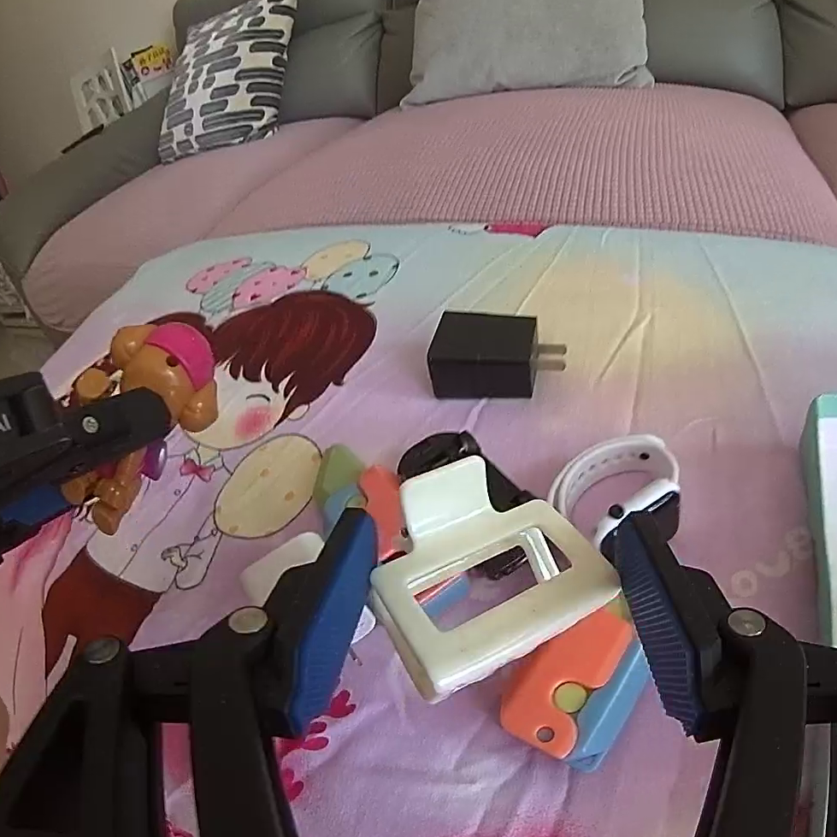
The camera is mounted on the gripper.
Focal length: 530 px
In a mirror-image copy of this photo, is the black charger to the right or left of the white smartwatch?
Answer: Right.
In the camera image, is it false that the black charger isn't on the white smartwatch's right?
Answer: No.
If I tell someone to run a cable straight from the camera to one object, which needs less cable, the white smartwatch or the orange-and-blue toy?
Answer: The orange-and-blue toy.
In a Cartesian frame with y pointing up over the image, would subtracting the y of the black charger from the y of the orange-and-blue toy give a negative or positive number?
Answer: Negative.
